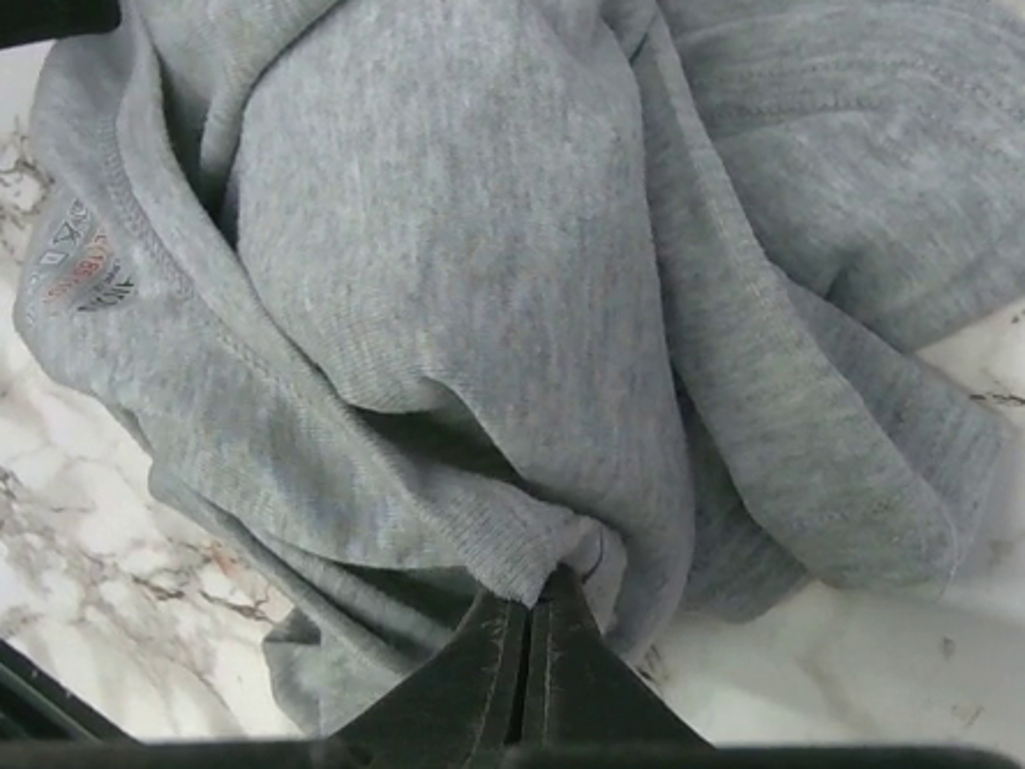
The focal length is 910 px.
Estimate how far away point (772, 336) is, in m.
0.147
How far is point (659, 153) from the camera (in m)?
0.152
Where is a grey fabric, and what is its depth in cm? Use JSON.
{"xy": [479, 255], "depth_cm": 12.9}
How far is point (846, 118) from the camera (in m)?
0.160
